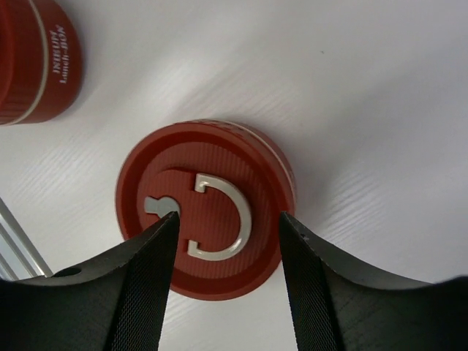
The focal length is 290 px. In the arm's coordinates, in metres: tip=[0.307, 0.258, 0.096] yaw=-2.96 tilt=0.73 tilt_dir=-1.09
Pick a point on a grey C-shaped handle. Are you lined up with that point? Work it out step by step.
Grey C-shaped handle: at (247, 219)
Spot straight below the gripper: (235, 207)
Gap right in the picture ≈ 0.007 m
Gap up in the picture ≈ -0.006 m
Picture right, in the arm's axes = (cos(yaw), sin(yaw)) = (cos(-2.96), sin(-2.96)) = (-0.984, -0.181)
Picture up, in the arm's axes = (-sin(yaw), cos(yaw)) = (0.181, -0.984)
Move = gap right * picture right + gap up * picture up = 0.007 * (-0.984, -0.181) + (-0.006) * (0.181, -0.984) = (-0.008, 0.005) m
New position = tip + move = (0.307, 0.258) + (-0.008, 0.005) = (0.299, 0.263) m
Distance to move = sqrt((-0.008)^2 + 0.005^2) = 0.009 m
Lined up (within 0.02 m)? 0.009 < 0.02, so yes
